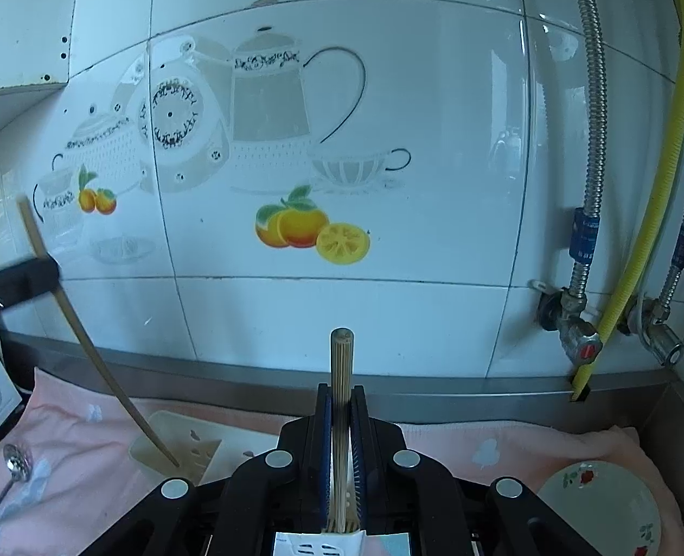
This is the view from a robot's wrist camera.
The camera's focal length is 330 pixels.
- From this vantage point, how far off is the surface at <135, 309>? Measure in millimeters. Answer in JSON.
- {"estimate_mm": 339}
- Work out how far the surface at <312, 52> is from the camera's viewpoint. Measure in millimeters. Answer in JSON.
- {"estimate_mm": 219}
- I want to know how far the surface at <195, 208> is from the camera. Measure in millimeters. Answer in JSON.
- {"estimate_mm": 282}
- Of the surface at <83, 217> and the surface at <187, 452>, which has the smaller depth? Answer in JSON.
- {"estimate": "surface at <187, 452>"}
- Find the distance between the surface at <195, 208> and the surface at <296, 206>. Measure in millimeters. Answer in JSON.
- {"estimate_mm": 97}
